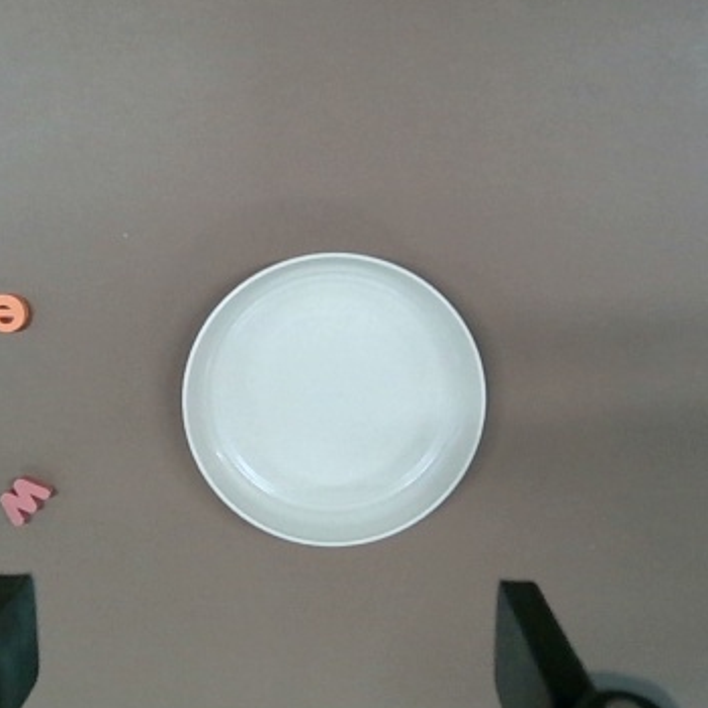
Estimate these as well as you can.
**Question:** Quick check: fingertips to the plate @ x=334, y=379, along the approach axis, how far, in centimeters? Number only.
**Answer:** 36.4

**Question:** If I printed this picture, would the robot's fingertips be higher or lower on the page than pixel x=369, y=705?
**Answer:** higher

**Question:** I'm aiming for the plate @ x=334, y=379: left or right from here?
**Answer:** right

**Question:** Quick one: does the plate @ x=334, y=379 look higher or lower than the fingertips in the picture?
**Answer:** higher

